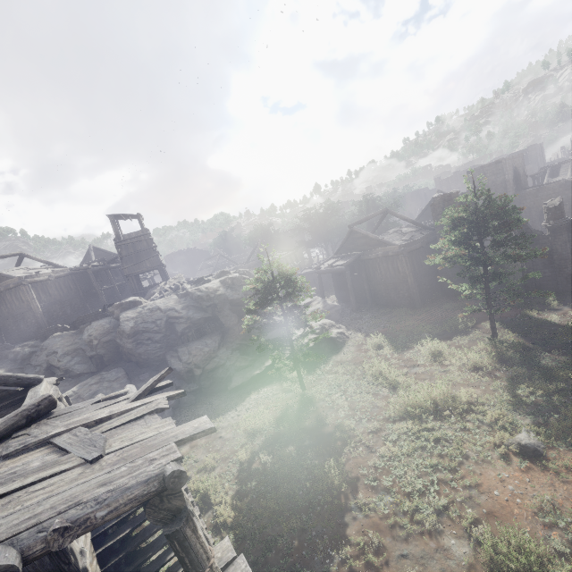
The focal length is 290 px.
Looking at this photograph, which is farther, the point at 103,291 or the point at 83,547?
the point at 103,291

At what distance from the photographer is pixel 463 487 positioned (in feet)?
28.1

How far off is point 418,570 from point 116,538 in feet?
24.7

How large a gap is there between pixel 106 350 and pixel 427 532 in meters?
21.5

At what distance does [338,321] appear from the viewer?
25656 mm

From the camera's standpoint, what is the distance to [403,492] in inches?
352

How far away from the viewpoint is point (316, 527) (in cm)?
852

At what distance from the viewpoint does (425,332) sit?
19047 mm

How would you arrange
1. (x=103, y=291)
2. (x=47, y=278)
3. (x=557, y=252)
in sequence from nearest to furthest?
(x=557, y=252) → (x=47, y=278) → (x=103, y=291)

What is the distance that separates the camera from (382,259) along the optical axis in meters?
25.4

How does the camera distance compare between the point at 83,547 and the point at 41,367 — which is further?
the point at 41,367

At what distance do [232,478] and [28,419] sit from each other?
24.6 ft

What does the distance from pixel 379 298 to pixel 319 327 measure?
9348 millimetres

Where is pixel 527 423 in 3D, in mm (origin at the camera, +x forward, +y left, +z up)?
(10195, -8618, -4891)

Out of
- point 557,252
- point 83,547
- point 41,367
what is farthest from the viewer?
point 41,367

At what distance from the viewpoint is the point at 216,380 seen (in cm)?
1848

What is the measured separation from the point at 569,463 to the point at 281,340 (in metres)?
10.6

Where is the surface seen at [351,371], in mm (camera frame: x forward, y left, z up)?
(16500, -3790, -4924)

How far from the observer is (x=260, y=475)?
10.9m

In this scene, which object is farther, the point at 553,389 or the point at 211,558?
the point at 553,389

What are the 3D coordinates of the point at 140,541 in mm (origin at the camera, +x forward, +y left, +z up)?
(7250, 3682, -6468)

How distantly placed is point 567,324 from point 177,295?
24.5 meters

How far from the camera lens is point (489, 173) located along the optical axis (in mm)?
36062
